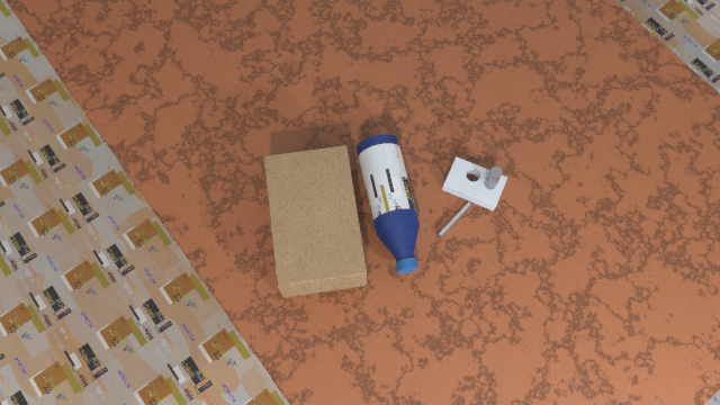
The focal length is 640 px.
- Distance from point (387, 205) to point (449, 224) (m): 0.106 m
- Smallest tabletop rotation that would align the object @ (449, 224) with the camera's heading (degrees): 43 degrees
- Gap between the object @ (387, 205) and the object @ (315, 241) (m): 0.016 m
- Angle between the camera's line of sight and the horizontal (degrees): 69 degrees
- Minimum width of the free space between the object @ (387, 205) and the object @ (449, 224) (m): 0.033 m
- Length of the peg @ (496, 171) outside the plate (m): 0.045 m
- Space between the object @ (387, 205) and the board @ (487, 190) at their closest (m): 0.052 m
